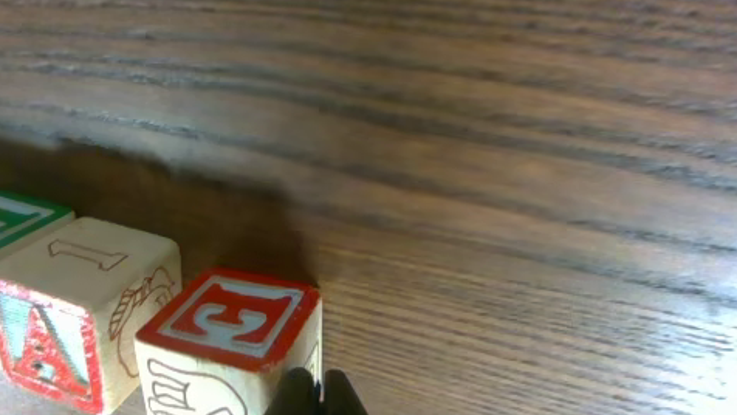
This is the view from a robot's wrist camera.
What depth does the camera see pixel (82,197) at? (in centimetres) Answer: I'd estimate 12.0 centimetres.
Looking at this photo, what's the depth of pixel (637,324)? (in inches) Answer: 3.9 inches, roughly.
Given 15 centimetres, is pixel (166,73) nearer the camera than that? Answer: Yes
